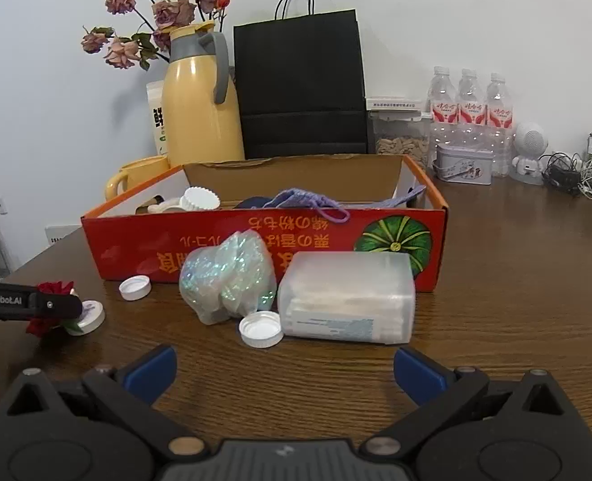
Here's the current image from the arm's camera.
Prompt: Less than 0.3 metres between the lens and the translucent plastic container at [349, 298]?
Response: yes

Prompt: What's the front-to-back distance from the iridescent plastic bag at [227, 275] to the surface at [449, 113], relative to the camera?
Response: about 0.386 metres

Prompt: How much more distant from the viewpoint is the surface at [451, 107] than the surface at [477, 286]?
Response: about 0.335 metres

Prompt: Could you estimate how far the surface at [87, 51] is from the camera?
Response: about 0.578 metres

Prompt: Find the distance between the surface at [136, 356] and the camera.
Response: about 0.206 metres

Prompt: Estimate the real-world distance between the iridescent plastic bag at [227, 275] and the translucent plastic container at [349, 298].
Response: about 0.077 metres

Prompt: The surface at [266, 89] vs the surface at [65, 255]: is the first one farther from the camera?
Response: yes

